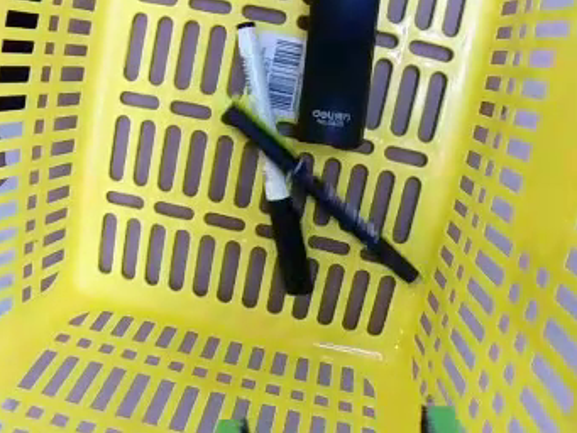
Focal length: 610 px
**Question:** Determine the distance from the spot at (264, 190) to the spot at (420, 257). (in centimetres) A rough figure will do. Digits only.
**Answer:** 9

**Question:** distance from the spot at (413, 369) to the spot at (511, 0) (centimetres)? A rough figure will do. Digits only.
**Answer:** 19

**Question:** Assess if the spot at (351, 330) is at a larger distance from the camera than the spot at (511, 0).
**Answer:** yes

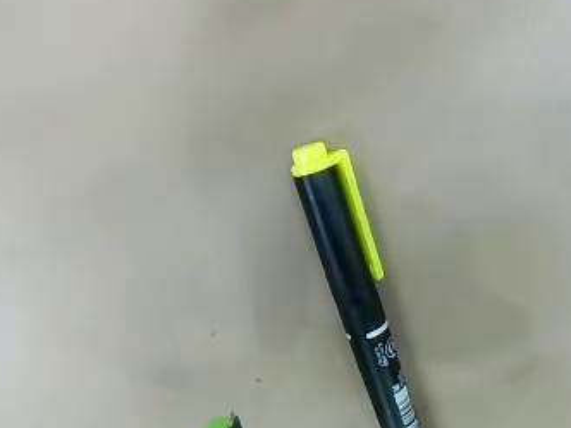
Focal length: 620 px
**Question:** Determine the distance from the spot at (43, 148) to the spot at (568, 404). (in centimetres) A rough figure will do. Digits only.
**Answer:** 16

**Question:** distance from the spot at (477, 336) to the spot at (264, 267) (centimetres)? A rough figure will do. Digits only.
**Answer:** 6

